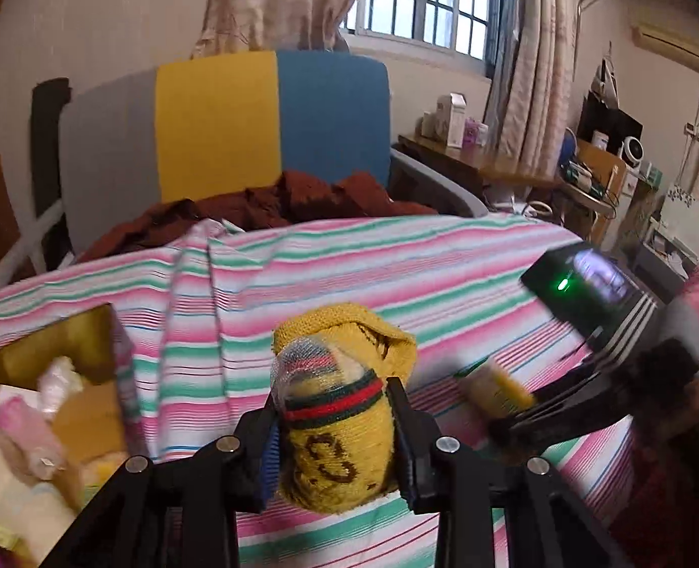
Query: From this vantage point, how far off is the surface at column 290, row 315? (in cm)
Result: Depth: 31.5 cm.
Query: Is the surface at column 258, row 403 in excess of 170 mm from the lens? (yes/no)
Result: Yes.
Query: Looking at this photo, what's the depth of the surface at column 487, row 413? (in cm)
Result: Close to 23.0 cm.
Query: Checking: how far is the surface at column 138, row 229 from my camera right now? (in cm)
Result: Around 55.2 cm.
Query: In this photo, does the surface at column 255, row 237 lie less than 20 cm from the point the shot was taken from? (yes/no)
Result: No.
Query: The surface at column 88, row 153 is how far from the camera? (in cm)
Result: That's 64.6 cm.
